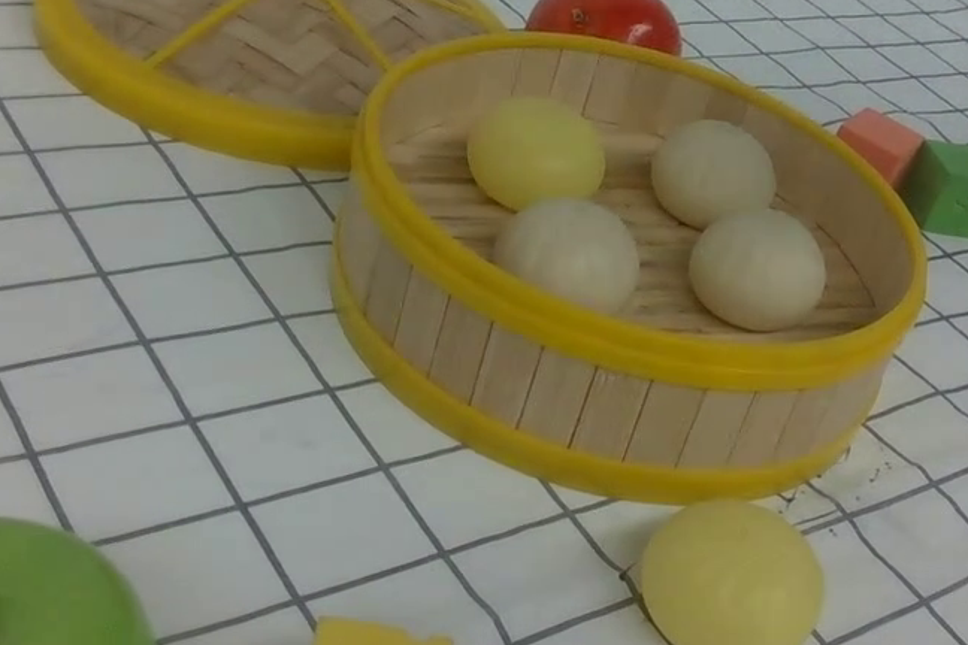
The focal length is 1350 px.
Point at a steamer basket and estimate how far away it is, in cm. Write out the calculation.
Pixel: (658, 406)
Edge pixels: (352, 179), (886, 364)
Apparent span = sqrt((886 - 352)**2 + (364 - 179)**2) = 565 px
True span ~ 19.4 cm
Distance from the camera = focal length * true span / apparent span = 1350 * 19.4 / 565 = 46.4 cm
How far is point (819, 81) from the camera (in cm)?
80.1
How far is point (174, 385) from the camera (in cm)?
43.6
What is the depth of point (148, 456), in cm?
40.9
